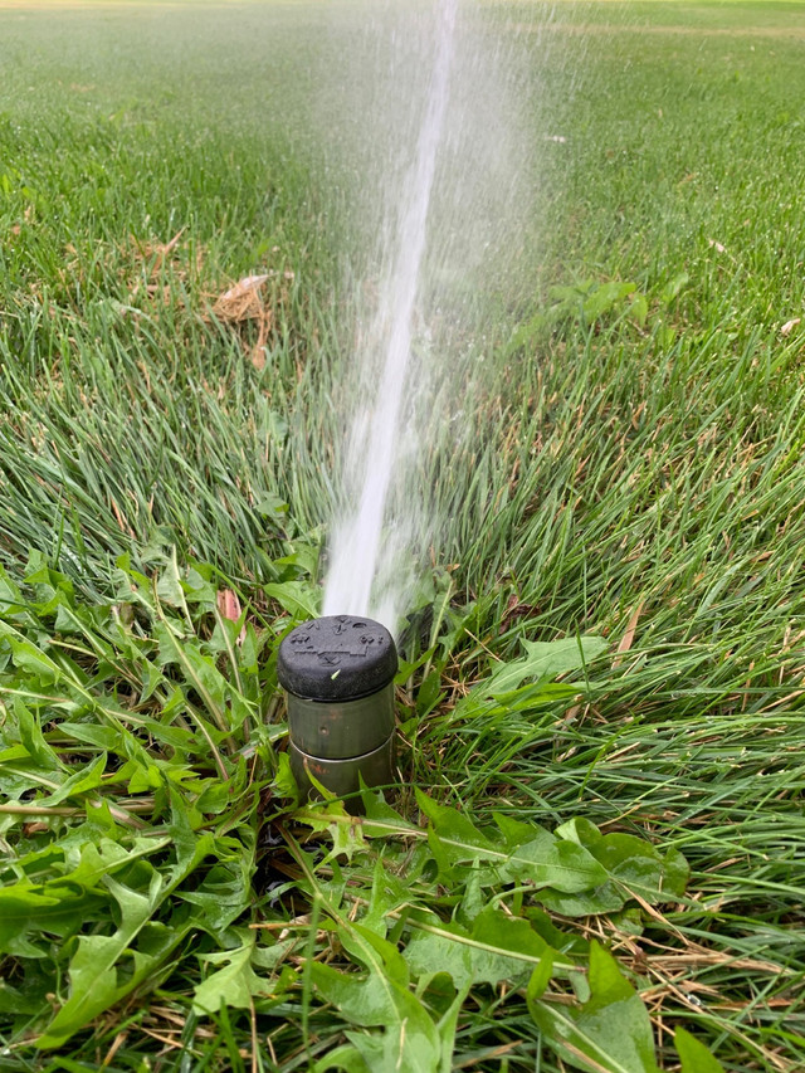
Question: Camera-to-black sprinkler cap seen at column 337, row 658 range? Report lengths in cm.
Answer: 38.1 cm

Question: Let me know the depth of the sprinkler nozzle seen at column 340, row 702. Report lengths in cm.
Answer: 38.0 cm

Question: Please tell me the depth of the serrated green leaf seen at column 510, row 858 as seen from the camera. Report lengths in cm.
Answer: 37.2 cm

